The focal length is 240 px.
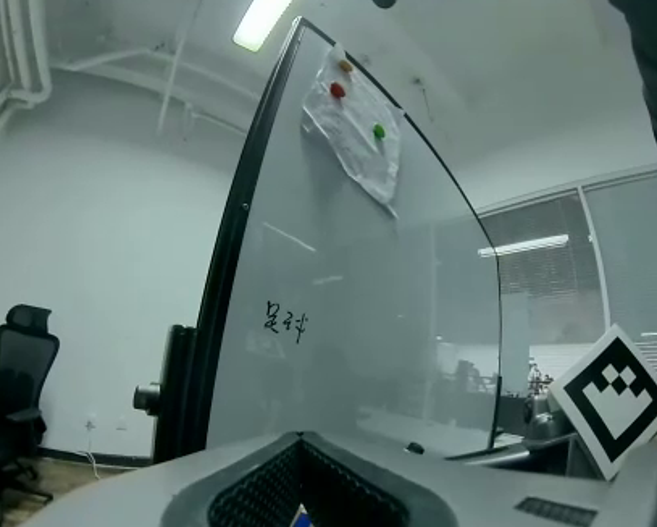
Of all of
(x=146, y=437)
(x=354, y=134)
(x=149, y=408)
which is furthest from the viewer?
(x=146, y=437)

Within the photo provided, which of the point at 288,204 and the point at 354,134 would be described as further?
the point at 354,134

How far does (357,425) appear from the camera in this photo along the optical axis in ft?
0.825

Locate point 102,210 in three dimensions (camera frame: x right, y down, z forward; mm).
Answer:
(-1783, -515, 1519)

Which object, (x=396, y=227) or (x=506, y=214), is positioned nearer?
(x=396, y=227)

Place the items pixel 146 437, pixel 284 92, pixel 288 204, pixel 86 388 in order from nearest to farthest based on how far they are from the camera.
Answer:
pixel 288 204
pixel 284 92
pixel 86 388
pixel 146 437

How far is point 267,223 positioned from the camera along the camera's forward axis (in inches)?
8.87

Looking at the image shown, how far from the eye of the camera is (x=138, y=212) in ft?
5.633

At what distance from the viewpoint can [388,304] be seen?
1.116ft

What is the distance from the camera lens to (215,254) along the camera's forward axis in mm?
187

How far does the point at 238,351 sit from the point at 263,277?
69 mm

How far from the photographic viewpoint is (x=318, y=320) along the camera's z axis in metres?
0.245

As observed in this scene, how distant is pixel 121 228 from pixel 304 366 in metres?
2.169

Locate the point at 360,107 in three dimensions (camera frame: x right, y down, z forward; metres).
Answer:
(0.060, -0.277, 0.412)

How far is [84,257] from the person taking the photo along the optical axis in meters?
1.350

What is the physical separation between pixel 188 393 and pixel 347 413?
0.185m

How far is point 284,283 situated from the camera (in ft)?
0.738

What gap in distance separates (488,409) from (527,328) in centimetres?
99.1

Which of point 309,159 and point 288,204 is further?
point 309,159

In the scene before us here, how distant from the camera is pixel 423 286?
434 mm

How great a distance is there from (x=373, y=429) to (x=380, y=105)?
0.574m

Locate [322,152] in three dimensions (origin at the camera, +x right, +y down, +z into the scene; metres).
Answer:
(-0.007, -0.140, 0.305)

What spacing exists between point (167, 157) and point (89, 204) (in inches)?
32.70
